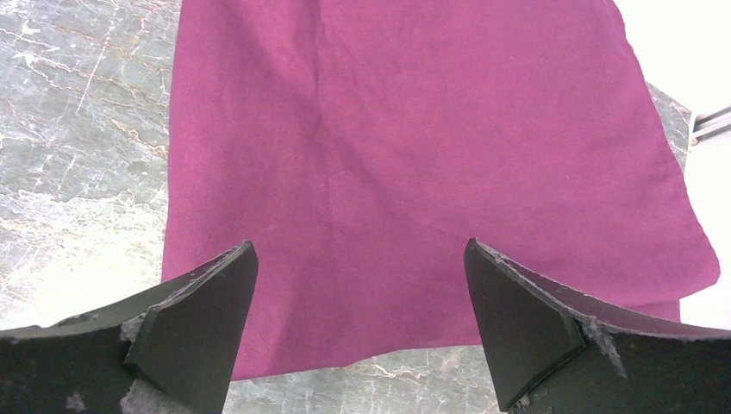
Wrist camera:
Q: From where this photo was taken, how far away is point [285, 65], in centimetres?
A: 25.8 centimetres
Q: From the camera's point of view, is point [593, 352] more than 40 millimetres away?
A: Yes
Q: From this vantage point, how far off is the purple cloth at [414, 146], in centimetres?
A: 27.4 centimetres
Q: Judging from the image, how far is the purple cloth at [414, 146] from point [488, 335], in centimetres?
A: 17.4 centimetres
